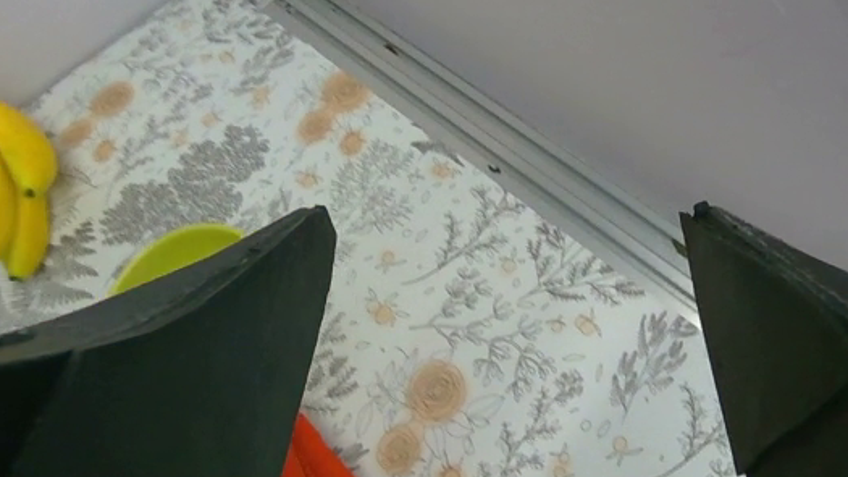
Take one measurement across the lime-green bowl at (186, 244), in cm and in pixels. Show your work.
Physical size ≈ 7.5 cm
Edge pixels: (121, 273), (229, 227)
Size in the image = √((229 − 121)² + (273 − 227)²) = 117 px
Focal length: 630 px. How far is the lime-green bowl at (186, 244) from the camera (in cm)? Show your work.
Depth = focal length × physical size ÷ size in the image = 630 × 7.5 ÷ 117 = 40.4 cm
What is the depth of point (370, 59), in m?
0.579
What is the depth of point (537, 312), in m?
0.423
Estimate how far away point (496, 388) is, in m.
0.401
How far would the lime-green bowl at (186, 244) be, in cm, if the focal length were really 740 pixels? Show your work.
Depth = focal length × physical size ÷ size in the image = 740 × 7.5 ÷ 117 = 47.4 cm
